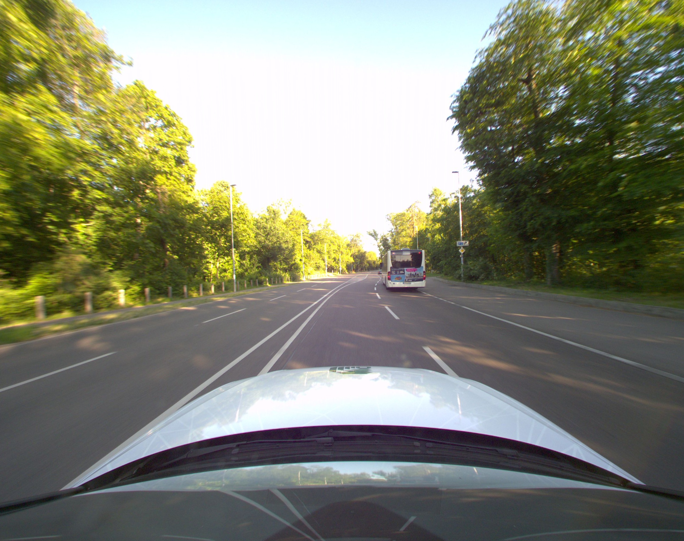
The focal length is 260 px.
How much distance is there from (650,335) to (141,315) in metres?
15.3

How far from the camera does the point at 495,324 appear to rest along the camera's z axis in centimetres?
713

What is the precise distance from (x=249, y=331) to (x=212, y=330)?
1.09 meters

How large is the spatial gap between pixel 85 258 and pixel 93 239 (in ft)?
25.7

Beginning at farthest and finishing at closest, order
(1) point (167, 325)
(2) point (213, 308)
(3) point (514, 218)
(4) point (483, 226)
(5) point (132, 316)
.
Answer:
(4) point (483, 226) > (3) point (514, 218) > (2) point (213, 308) > (5) point (132, 316) > (1) point (167, 325)

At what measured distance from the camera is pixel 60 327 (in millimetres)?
7899

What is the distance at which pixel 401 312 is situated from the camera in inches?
370

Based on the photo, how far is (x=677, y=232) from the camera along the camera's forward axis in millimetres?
8063

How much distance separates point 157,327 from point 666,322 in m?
14.3

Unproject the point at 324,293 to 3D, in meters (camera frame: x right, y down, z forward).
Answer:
(-1.52, 1.69, 17.80)

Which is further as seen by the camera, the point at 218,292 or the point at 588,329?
the point at 218,292

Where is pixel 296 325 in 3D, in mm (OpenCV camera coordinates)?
(-1443, 1601, 7332)

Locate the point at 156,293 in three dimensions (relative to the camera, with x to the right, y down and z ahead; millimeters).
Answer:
(-12604, 1614, 16975)

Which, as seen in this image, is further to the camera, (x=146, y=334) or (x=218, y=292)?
(x=218, y=292)

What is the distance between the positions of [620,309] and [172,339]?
1407 centimetres

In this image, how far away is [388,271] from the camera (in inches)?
656

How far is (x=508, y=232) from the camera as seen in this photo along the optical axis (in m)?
16.5

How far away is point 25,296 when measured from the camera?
1007 cm

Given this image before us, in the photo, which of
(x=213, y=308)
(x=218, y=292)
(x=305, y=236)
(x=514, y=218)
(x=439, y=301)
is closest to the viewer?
(x=213, y=308)

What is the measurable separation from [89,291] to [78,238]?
512 cm

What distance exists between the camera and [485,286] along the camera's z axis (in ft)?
60.6

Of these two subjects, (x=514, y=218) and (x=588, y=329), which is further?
(x=514, y=218)

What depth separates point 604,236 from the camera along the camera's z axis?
12467mm
